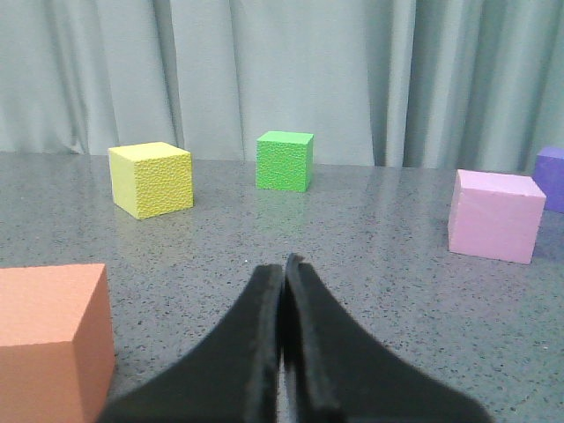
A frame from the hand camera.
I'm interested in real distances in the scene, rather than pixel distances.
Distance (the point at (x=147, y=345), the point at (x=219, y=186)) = 29.7 cm
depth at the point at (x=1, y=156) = 63.5 cm
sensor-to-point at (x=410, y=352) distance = 25.1 cm
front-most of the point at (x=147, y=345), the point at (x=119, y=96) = The point at (x=147, y=345)
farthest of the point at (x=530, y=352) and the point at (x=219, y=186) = The point at (x=219, y=186)
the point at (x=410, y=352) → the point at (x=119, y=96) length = 53.4 cm
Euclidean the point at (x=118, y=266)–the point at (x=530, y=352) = 28.5 cm
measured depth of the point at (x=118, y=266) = 33.5 cm
